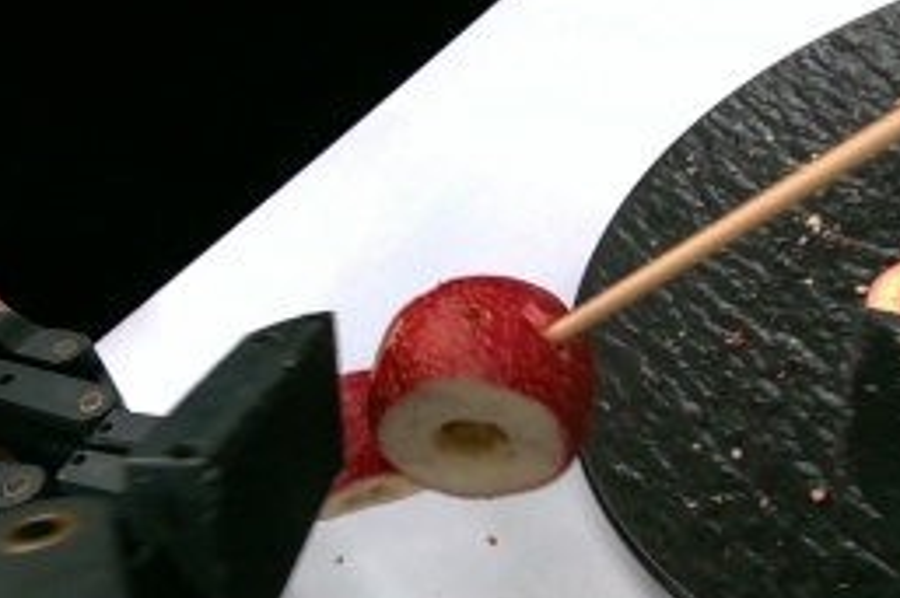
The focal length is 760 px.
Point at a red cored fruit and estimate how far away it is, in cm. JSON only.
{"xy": [485, 389], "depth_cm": 10.4}
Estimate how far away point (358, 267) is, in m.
0.37
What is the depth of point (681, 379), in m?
0.19
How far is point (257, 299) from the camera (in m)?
0.41
